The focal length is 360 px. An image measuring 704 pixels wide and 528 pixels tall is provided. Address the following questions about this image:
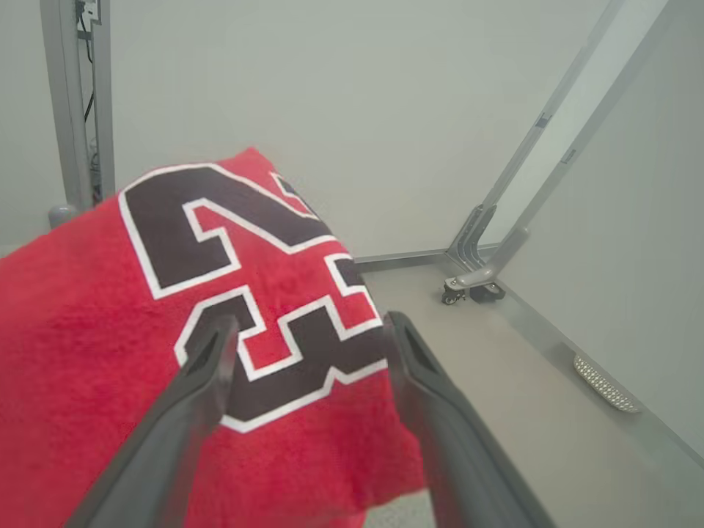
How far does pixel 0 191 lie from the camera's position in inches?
16.65

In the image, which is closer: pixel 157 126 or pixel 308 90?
pixel 157 126

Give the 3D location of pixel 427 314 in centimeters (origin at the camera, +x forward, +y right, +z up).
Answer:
(99.5, 20.0, -13.7)

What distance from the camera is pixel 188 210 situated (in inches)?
4.56

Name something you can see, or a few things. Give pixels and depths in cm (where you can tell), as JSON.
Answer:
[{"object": "garment", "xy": [19, 367]}, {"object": "caster", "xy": [476, 293], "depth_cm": 113.2}, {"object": "pale floor", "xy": [533, 410], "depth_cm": 85.5}]

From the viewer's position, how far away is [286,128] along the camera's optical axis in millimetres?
611

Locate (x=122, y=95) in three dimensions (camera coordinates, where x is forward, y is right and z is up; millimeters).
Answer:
(447, -298, 220)

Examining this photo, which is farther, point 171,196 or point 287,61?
point 287,61

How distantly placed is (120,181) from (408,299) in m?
0.74

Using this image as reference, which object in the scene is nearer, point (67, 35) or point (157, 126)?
point (67, 35)

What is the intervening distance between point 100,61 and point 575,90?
38.60 inches

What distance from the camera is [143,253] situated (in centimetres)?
10.9

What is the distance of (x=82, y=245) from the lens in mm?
107

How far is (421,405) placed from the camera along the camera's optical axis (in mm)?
79

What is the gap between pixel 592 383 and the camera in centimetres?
99.0

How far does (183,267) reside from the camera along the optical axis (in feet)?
0.36

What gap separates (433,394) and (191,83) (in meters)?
0.55

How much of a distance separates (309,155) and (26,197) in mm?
445
